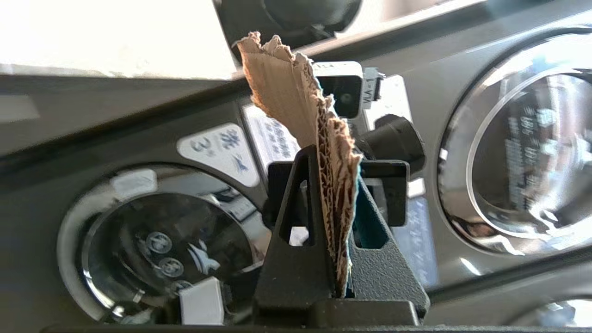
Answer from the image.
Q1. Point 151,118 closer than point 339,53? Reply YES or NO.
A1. NO.

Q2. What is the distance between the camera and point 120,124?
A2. Roughly 0.698 meters.

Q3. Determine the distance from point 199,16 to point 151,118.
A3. Roughly 0.260 meters.

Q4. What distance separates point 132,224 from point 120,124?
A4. Roughly 0.253 meters.

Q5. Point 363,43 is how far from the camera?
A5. Roughly 0.583 meters.

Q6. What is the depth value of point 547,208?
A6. Roughly 0.697 meters.

